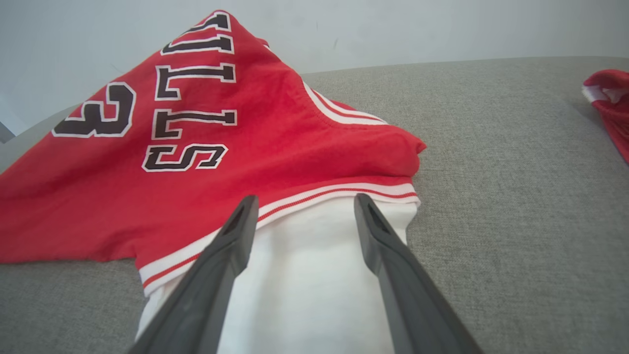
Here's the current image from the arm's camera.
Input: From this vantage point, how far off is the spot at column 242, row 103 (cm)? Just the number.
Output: 18.2
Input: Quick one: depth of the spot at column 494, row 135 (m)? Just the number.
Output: 0.175
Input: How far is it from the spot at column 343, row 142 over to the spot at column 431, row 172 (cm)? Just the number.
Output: 6.5
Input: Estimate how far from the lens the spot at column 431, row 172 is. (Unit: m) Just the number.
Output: 0.159
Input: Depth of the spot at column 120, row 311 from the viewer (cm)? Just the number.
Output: 13.4
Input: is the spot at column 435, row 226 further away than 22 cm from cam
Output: no
